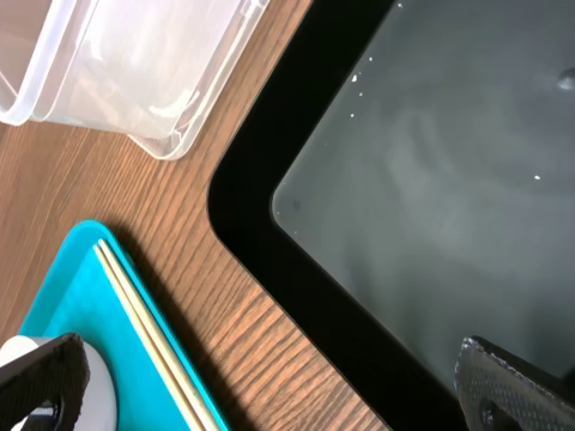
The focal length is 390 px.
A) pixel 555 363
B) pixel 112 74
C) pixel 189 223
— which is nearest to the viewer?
pixel 555 363

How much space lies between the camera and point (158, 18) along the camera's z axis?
0.202 m

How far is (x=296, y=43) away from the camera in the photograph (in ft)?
0.566

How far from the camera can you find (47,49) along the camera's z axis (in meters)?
0.164

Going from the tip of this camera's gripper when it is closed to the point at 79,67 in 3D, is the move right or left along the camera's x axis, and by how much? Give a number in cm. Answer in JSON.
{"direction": "left", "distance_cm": 9.6}

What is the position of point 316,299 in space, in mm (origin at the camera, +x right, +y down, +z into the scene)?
(13, 39, 181)

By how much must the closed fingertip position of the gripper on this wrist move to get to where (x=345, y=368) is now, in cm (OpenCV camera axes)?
(2.7, 2.5, 5.7)

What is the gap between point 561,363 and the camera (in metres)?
0.148

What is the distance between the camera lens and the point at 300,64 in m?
0.180

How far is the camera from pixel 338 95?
0.203 m

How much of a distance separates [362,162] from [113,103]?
141mm

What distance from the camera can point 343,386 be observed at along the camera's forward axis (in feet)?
0.636

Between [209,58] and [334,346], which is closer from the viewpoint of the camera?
[334,346]

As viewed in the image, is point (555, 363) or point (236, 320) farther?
point (236, 320)

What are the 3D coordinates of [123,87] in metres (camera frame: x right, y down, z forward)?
(-0.091, -0.071, 0.211)

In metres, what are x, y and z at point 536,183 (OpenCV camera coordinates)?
(0.097, -0.012, 0.155)

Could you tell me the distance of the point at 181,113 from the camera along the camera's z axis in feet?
0.853

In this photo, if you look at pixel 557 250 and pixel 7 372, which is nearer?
pixel 7 372

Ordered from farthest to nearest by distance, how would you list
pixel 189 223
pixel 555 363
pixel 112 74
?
1. pixel 189 223
2. pixel 112 74
3. pixel 555 363

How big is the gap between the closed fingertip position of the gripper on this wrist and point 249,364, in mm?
143

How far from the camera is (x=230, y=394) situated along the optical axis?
9.17 inches

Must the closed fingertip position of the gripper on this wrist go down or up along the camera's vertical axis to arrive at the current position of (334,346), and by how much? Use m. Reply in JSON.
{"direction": "down", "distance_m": 0.019}

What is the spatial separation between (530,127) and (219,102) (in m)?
0.174

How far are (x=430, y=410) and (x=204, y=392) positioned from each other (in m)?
0.130

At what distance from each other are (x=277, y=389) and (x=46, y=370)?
159 mm

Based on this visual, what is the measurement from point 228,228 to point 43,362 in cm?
12.0

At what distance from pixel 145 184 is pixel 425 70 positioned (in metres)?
0.207
